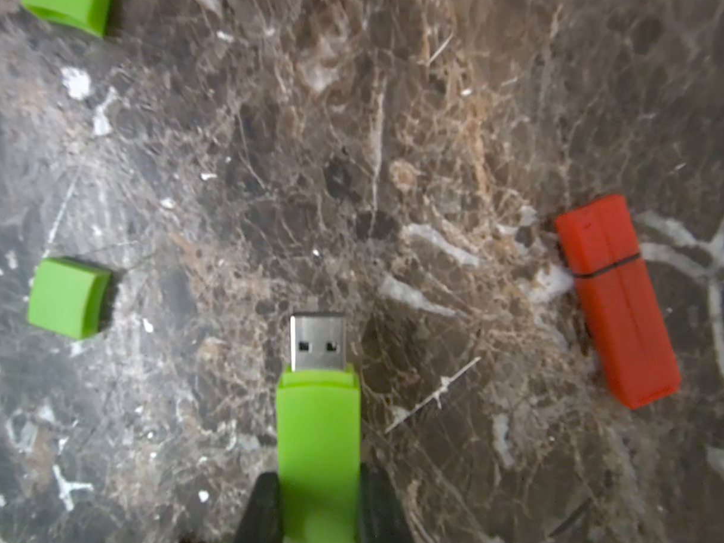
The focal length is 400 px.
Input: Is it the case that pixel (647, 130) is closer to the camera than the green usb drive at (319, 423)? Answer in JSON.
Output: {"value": false}
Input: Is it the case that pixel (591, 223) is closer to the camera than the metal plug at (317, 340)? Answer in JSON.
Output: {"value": false}
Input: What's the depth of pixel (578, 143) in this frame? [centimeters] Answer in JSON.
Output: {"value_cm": 12.2}
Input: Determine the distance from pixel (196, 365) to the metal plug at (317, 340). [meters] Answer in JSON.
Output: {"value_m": 0.051}
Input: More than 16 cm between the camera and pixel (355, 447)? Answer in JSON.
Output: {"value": false}
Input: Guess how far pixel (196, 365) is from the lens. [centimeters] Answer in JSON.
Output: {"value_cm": 11.6}
